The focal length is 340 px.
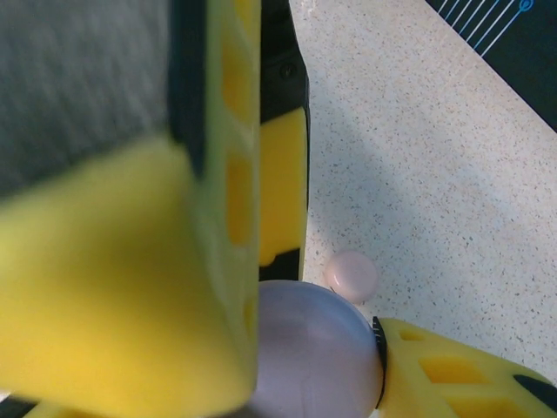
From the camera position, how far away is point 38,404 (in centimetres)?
5.3

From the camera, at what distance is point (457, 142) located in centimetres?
44.3

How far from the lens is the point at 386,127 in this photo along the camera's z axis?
43.2 cm

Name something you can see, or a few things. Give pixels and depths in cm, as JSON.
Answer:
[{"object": "pink case", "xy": [352, 274], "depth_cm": 31.2}]

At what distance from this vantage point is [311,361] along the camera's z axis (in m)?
0.070

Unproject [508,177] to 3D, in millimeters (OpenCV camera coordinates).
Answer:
(293, -45, 432)

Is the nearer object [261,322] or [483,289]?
[261,322]

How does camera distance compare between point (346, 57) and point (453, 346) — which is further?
point (346, 57)

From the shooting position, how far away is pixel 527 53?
488 millimetres

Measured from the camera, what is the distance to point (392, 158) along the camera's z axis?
410mm

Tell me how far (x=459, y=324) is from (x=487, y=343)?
3.1 centimetres

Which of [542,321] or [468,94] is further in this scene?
[468,94]

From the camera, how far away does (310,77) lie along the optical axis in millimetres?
447

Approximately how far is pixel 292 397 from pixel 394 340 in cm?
2.6

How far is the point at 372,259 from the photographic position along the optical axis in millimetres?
344

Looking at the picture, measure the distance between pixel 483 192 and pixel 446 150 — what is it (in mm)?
69

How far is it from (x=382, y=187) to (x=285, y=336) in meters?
0.342

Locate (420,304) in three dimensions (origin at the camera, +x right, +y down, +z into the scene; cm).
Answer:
(13.8, 9.0, 33.2)
